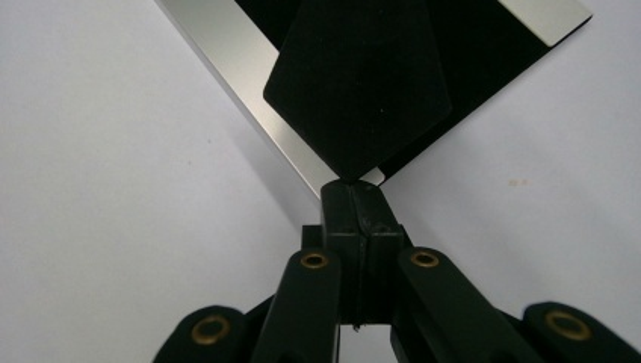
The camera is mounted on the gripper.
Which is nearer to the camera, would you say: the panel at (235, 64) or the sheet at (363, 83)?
the sheet
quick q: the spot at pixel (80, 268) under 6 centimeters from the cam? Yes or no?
no
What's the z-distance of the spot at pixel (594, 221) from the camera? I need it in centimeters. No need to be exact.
14 centimeters
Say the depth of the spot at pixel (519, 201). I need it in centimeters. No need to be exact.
15 centimeters
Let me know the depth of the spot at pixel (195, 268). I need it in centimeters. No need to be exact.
14 centimeters
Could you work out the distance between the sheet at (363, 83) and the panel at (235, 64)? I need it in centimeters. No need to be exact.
10 centimeters
